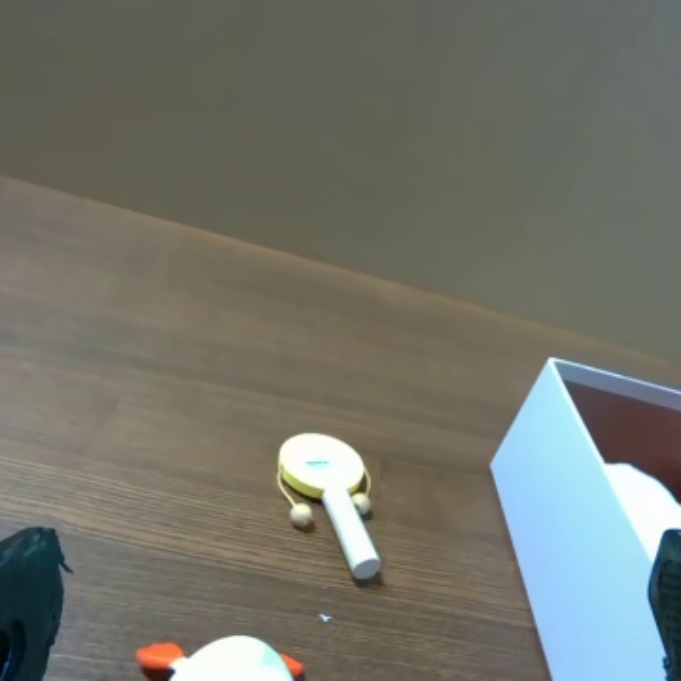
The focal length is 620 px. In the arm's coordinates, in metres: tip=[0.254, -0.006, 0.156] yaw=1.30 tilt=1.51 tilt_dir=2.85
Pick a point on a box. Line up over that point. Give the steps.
Box: pixel (568, 536)
Going straight down, the gripper lands: below the image
Error right in the image ≈ 0.146 m
Error up in the image ≈ 0.148 m
Image right, in the arm's axes = (cos(yaw), sin(yaw)) = (cos(1.30), sin(1.30)) = (0.267, 0.964)
Image up, in the arm's axes = (-sin(yaw), cos(yaw)) = (-0.964, 0.267)
Move = error right × image right + error up × image up = 0.146 × (0.267, 0.964) + 0.148 × (-0.964, 0.267) = (-0.104, 0.180) m
Target = tip + move = (0.254, -0.006) + (-0.104, 0.180) = (0.150, 0.174) m
Distance to move = √((-0.104)² + 0.180²) = 0.208 m
Lined up already (within 0.02 m)? 0.208 ≥ 0.02, so no
